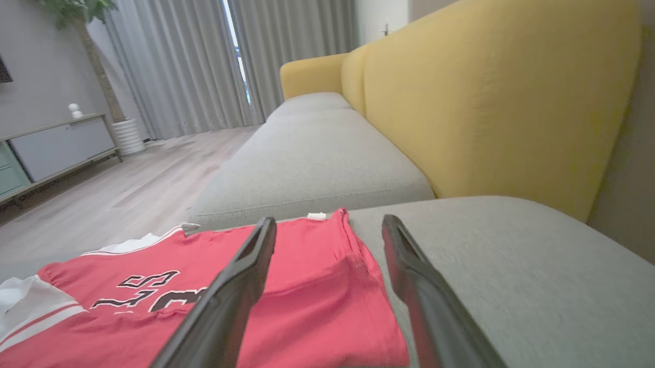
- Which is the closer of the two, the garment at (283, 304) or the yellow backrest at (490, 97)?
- The garment
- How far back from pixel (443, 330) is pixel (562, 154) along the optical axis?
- About 0.410 m
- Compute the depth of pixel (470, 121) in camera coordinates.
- About 0.479 m
